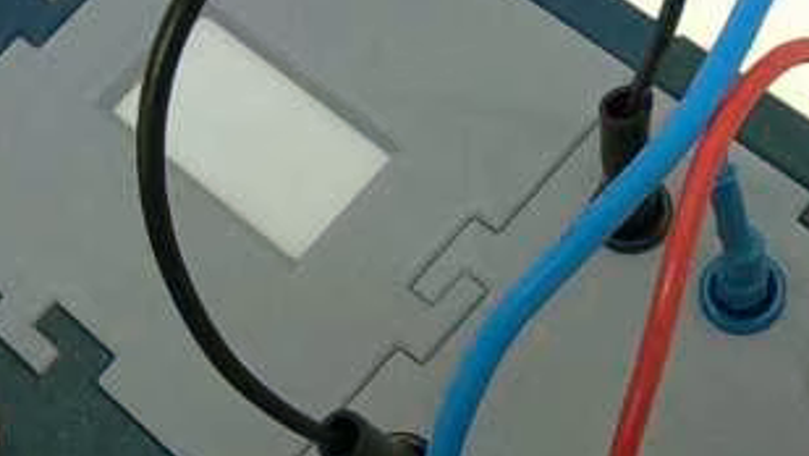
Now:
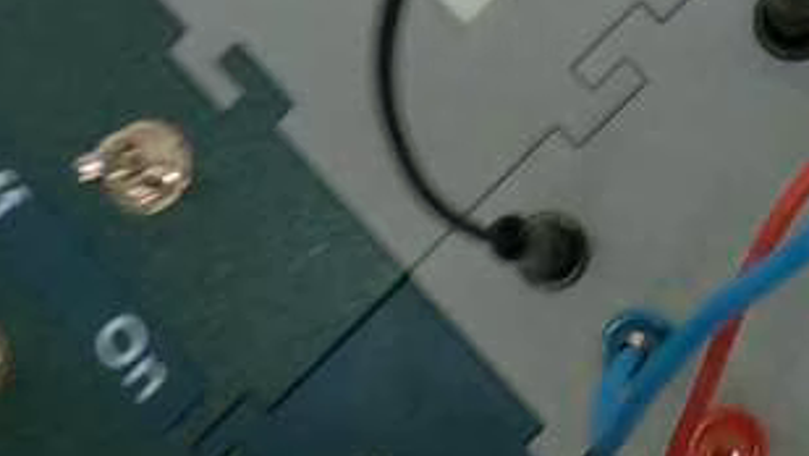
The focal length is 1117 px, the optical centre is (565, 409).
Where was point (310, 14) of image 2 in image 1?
[132, 266]
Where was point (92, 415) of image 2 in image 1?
out of view
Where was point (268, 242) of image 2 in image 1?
out of view
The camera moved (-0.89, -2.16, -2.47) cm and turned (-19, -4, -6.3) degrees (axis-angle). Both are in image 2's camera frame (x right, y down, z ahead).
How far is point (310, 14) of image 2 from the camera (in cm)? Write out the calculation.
Match in image 1: (132, 266)
Lens distortion: small
Without the rotation = (132, 266) rotated by (19, 4, 6.3) degrees = (218, -182)
Parallax in y = -182 - 14 = -196 px
Pixels from centre = -182 - 409 = -591 px
Depth = (focal length · move down - pixels from centre · move ahead) / parallax = (1117 · (-2.16) - (-591) · (-2.47)) / (-196) = (-2412.72 - 1459.77) / (-196) = -3872.49 / (-196) = 19.8 cm
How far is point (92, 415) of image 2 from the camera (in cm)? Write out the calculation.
Match in image 1: out of view, so can't triangulate
Depth by eye ≈ 21.2 cm
